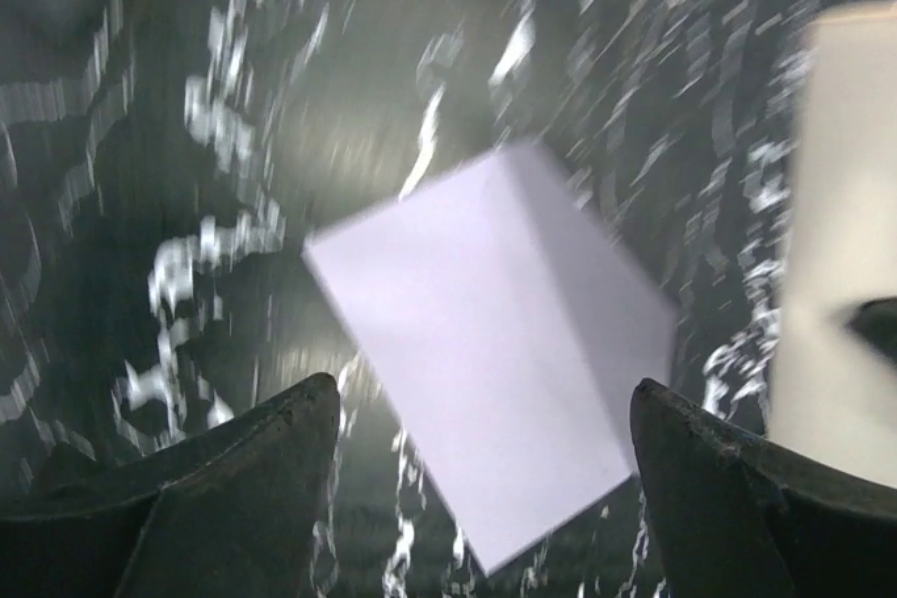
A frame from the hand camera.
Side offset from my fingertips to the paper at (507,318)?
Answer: The lateral offset of the paper at (507,318) from the gripper fingertips is 1.1 centimetres right.
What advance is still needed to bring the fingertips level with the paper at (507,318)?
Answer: Along the tool axis, the paper at (507,318) sits beyond the tool tip by 12.0 centimetres.
